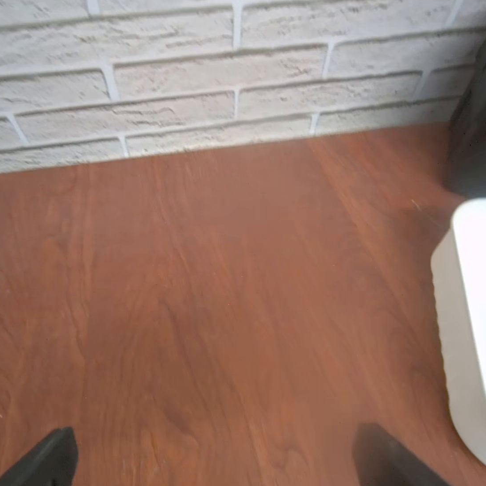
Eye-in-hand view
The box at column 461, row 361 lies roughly 10 inches from the fingertips.
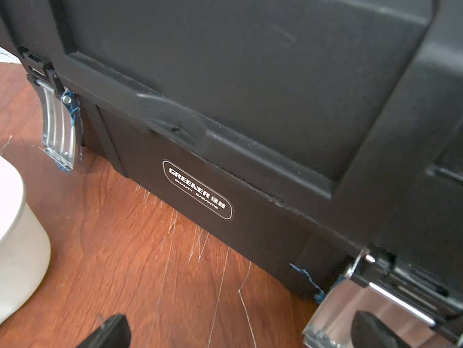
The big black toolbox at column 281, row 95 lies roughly 3 inches from the fingertips.
